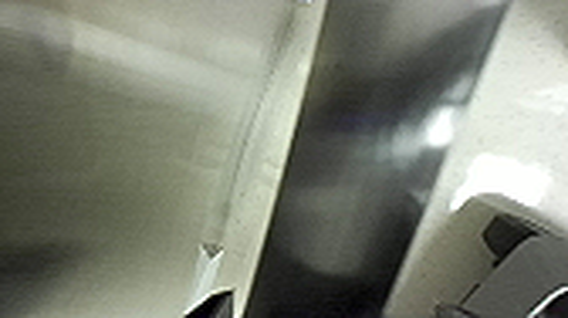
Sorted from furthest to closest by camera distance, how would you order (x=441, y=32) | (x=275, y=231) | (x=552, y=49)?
(x=552, y=49) > (x=275, y=231) > (x=441, y=32)

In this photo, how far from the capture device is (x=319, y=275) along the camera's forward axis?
5.99 inches

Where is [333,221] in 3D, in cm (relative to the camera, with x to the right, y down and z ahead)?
(2.4, 3.0, 14.6)

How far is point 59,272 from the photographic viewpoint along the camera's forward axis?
21.3 cm

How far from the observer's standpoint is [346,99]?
0.438 ft

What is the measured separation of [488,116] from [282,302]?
0.671m

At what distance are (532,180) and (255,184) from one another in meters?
0.613

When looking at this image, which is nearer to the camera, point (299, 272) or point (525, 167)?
point (299, 272)

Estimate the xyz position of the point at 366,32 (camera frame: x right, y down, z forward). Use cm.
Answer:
(3.5, -5.3, 12.7)

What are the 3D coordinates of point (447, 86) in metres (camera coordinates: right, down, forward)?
(0.069, -0.030, 0.128)

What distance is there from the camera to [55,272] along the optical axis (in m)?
0.211

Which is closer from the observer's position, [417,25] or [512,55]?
[417,25]

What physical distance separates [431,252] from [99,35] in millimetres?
677

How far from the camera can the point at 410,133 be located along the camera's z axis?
4.90 inches

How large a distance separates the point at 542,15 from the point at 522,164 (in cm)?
29.9

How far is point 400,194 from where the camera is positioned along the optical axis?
0.134m

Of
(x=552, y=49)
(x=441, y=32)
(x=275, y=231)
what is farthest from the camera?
(x=552, y=49)

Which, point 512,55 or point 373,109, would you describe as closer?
point 373,109

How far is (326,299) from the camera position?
0.504 ft

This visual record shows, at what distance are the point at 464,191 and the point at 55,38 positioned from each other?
0.634 meters

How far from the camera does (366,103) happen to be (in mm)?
132

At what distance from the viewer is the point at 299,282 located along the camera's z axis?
0.519ft
